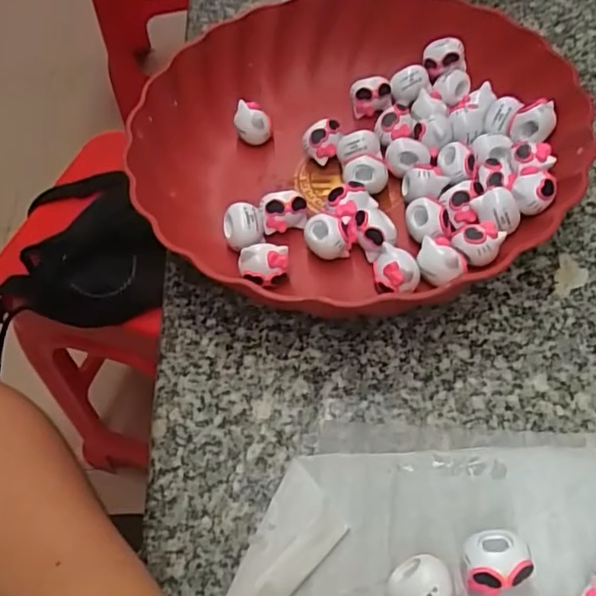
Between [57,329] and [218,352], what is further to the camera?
[57,329]

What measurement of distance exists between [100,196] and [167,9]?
1277 mm

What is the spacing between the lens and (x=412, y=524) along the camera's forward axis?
0.780 ft

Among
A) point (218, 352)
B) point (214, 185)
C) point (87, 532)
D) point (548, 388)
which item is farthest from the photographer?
point (214, 185)

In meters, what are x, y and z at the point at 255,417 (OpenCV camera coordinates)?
(-0.020, 0.057, 0.276)

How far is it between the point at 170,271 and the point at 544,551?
231 mm

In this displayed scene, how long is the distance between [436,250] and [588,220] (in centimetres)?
9.9

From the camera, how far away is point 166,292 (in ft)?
1.075

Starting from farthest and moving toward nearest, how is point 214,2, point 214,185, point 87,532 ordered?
point 214,2, point 214,185, point 87,532

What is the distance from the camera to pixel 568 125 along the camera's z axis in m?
0.320

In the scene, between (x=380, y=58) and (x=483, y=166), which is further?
(x=380, y=58)

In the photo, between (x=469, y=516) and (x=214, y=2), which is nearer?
(x=469, y=516)

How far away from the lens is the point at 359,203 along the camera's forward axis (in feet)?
1.051

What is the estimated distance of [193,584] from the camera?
0.236 metres

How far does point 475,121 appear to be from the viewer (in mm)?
346

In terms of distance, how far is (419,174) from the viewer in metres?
0.322

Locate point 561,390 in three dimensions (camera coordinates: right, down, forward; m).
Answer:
(0.123, 0.043, 0.268)

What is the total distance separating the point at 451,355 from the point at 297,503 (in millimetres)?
104

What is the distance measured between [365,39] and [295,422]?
266mm

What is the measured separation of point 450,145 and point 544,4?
205 mm

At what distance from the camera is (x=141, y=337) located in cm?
65.4

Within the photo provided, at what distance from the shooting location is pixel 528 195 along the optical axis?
0.298 meters

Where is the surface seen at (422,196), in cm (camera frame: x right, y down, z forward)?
(6.7, -5.4, 31.5)
